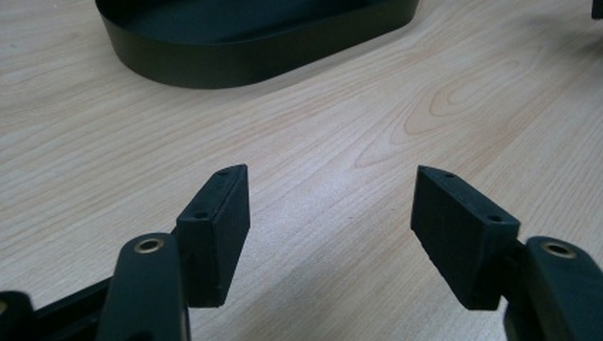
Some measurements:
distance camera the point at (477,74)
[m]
roughly 0.239 m
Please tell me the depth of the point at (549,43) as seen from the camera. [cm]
roughly 28.4 cm
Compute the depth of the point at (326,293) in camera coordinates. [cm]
roughly 12.5 cm
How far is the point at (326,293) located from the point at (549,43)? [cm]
roughly 31.9 cm
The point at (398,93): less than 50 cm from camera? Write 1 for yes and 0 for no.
1
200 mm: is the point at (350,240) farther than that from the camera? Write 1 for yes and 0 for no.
0
